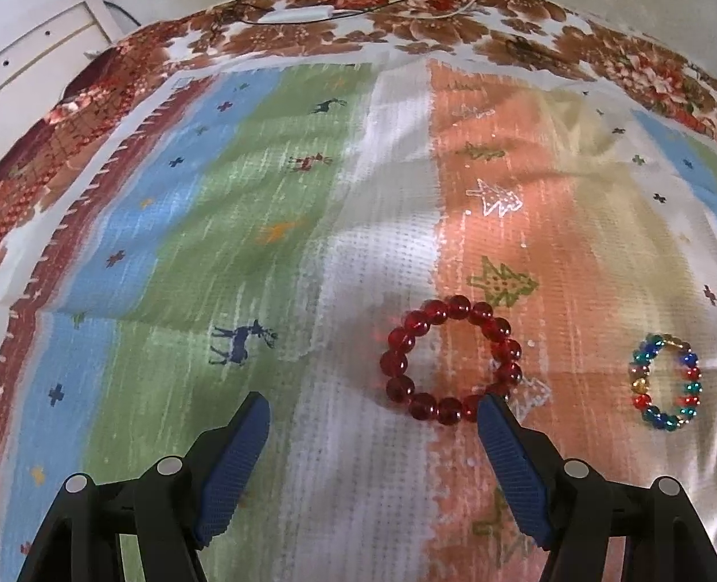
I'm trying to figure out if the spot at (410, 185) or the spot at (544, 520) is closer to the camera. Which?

I'd say the spot at (544, 520).

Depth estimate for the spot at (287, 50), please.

Looks like 446 mm.

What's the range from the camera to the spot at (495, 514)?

That's 124 mm.

